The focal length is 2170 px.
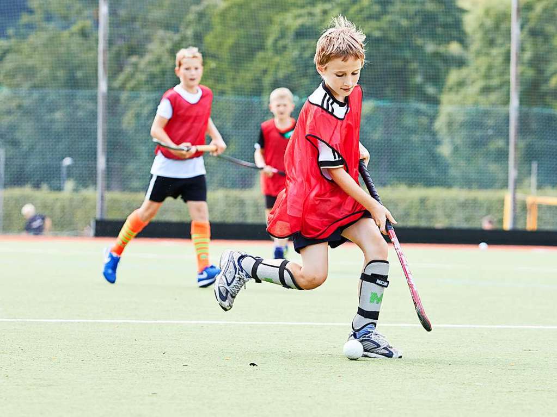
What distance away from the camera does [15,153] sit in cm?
3634

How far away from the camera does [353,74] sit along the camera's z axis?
29.2 ft

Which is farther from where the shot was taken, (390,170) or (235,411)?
(390,170)

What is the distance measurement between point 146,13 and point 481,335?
51.2 metres

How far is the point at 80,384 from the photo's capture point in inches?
287

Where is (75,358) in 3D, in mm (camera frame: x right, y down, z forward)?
(-792, 584, 8477)

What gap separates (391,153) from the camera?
3600cm

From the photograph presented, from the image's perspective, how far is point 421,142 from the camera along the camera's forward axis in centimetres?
3578

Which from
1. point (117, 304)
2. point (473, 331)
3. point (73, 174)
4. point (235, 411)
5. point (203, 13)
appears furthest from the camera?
point (203, 13)

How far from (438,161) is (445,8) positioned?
2390 centimetres

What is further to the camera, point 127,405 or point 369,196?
point 369,196

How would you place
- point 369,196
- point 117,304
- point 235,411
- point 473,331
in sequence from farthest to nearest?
point 117,304
point 473,331
point 369,196
point 235,411

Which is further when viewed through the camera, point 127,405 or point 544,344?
point 544,344

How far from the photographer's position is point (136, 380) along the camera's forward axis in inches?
294

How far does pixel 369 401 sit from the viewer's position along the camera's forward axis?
22.5 feet

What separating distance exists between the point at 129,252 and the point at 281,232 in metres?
15.1

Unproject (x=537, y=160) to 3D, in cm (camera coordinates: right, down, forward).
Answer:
(437, -81, 3666)

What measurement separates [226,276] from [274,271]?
0.46 metres

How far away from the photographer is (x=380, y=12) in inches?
2285

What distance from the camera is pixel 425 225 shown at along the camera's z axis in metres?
36.4

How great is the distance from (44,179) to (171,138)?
21.0 metres

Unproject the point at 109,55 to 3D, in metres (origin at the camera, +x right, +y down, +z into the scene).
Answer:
(-4.36, -3.95, 56.12)

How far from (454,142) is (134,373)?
2942cm
